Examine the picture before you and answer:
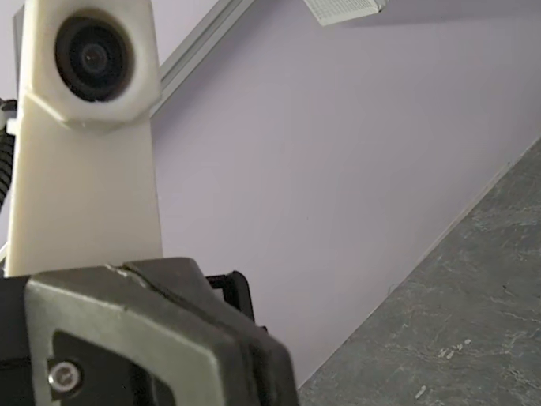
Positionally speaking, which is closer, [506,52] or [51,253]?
[51,253]

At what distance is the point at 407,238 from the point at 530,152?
0.577 ft

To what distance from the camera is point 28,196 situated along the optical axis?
5.70 inches

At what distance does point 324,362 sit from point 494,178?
1.101ft

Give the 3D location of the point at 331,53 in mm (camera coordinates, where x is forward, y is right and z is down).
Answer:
(712, 72, -168)

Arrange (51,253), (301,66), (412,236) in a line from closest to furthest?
(51,253) < (301,66) < (412,236)

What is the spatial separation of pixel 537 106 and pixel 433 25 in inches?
7.24

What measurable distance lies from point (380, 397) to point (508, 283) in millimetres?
176

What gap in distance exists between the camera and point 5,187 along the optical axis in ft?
0.55

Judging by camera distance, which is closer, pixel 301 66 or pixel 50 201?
pixel 50 201

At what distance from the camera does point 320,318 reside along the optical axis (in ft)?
2.41

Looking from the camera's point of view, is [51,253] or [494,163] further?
[494,163]

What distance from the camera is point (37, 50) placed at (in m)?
0.14

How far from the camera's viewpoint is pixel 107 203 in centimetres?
15.4

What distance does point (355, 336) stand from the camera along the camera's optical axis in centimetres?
70.0

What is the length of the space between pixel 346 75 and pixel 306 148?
0.316 feet

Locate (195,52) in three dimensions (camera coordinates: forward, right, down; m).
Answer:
(0.650, -0.091, -0.159)

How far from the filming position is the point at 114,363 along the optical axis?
12.0 cm

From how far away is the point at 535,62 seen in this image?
30.98 inches

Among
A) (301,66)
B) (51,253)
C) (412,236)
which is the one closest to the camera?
(51,253)

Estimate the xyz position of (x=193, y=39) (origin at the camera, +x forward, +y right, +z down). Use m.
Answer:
(0.646, -0.092, -0.172)

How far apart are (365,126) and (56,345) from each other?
648 mm

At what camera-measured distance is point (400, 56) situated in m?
0.74
